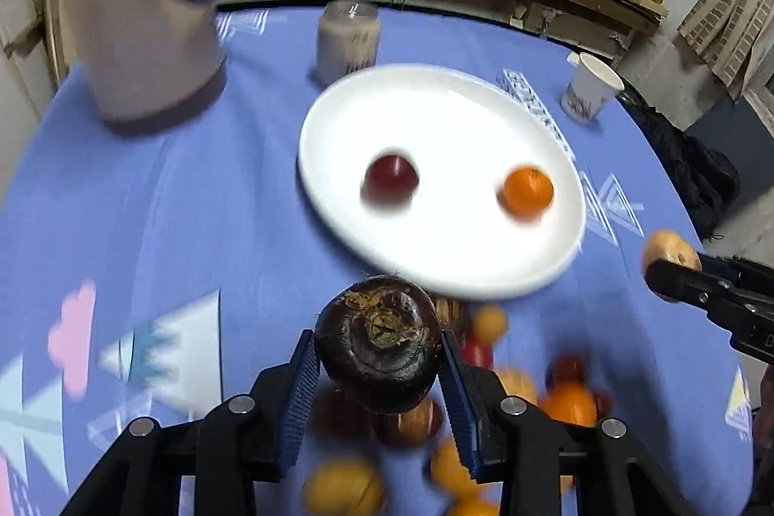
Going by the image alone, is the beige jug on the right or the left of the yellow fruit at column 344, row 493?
left

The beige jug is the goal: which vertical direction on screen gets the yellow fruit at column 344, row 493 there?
up

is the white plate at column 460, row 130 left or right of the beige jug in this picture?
right

